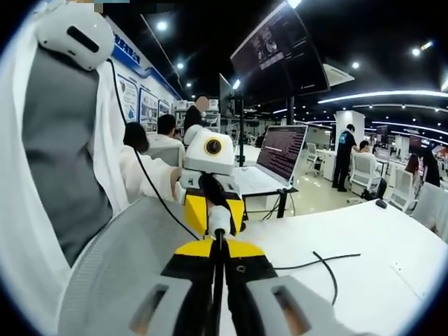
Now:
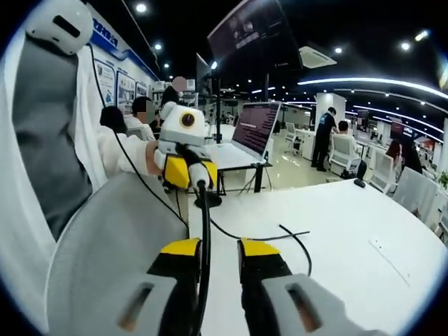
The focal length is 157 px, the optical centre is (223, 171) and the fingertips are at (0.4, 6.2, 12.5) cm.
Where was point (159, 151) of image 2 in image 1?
[179, 184]
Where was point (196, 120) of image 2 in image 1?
[223, 147]
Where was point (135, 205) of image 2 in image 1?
[156, 229]
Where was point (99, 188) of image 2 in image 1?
[120, 211]
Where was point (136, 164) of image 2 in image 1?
[159, 189]
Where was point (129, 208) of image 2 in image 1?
[151, 234]
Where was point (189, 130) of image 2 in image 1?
[215, 157]
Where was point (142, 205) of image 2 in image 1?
[164, 230]
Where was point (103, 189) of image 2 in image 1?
[124, 213]
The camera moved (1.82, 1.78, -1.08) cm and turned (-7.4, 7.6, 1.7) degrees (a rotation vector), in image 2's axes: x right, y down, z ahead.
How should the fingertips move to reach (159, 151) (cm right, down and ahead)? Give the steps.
Same point in image 1: (179, 184)
Lens distortion: too large to triangulate
Depth by eye ≈ 20.3 cm
Right of the camera ≈ -8.9 cm
Down from the camera ≈ -2.7 cm
Offset = (right, down, depth) - fingertips = (-8.9, -2.7, 20.3) - (0.4, 6.2, 12.5) = (-9.3, -8.9, 7.8) cm
Between the fingers? no
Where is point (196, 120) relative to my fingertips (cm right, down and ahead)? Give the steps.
Same point in image 1: (223, 147)
Lens distortion: small
Corrected for the turn = (223, 147) rotated by (7.4, -7.6, -1.7) degrees = (201, 126)
Parallax in y = 126 - 120 = 6 px, too small to triangulate
Depth by eye ≈ 25.1 cm
Right of the camera ≈ -4.4 cm
Down from the camera ≈ -8.6 cm
Offset = (right, down, depth) - fingertips = (-4.4, -8.6, 25.1) - (0.4, 6.2, 12.5) = (-4.8, -14.8, 12.6) cm
Between the fingers? no
